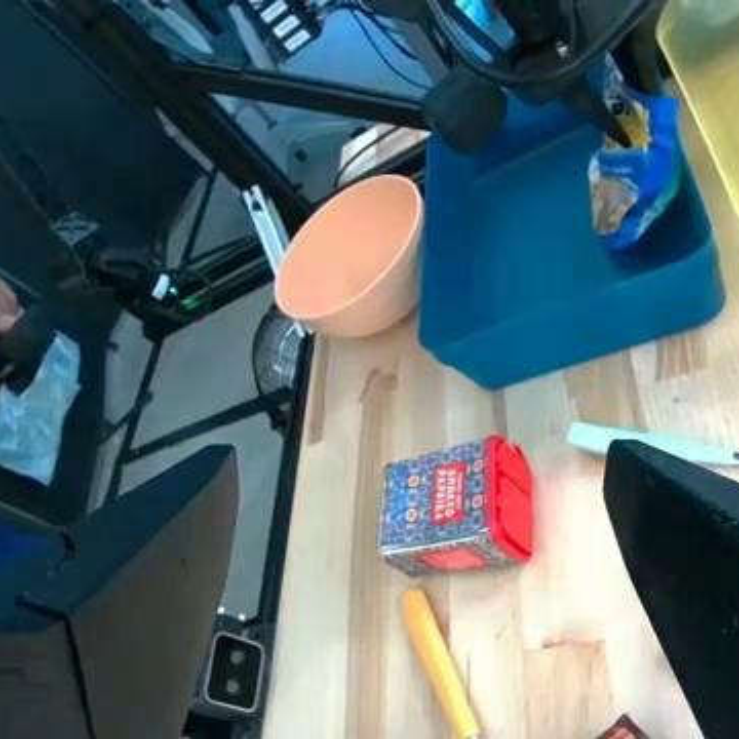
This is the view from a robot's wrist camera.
teleop check: sideways distance from claw to the packet @ (x=625, y=183)? 145 millimeters to the right.
If the end effector travels 490 millimeters straight along where it's pointed, does it stop short of the packet @ (x=625, y=183)? Reply YES or NO. NO.
How far is the packet @ (x=625, y=183) from the tool's pointing line, up or down, in the wrist camera image? 15 millimeters up.
